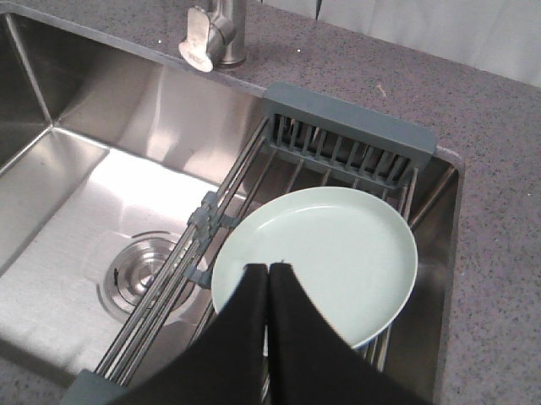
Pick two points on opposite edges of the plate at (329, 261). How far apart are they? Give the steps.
True size ≈ 17.7 cm
Opposite edges: (230, 236), (413, 283)
Size in the image = √((413 - 230)² + (283 - 236)²) = 189 px
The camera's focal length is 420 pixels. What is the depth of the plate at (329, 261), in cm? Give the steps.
Distance from the camera = focal length · true size / size in the image = 420 · 17.7 / 189 = 39.3 cm
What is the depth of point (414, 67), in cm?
53.9
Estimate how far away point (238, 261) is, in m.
0.406
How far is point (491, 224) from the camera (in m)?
0.396
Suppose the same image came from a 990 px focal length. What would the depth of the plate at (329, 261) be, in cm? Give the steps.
Distance from the camera = focal length · true size / size in the image = 990 · 17.7 / 189 = 92.7 cm
